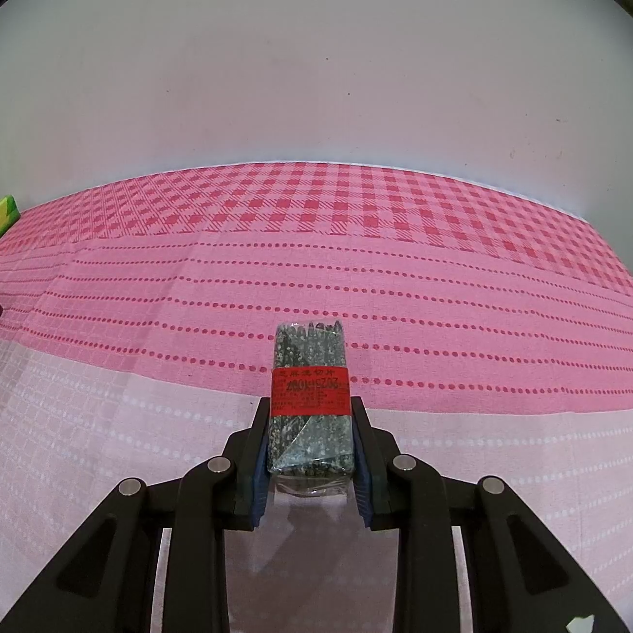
<question>Splitting the image down the middle and listing items per half, on which half's list, right or left, does the pink checked cloth at 504,344 appear?</question>
<answer>right</answer>
<question>If the pink checked cloth at 504,344 were shoved to the left across the picture, would it head toward the middle or the edge?</question>
<answer>the middle</answer>
